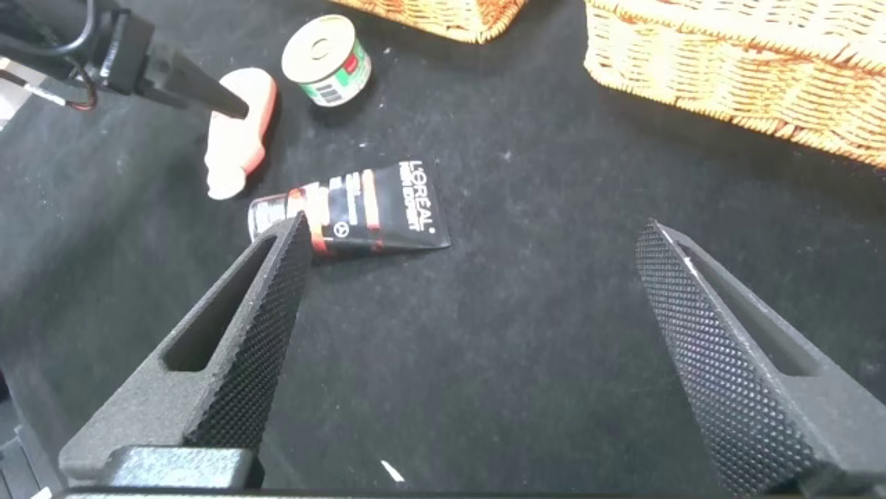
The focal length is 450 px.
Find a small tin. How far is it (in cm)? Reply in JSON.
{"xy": [327, 64], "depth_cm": 35.0}
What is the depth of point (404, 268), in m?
0.31
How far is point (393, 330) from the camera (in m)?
0.29
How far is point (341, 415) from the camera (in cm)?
28.8
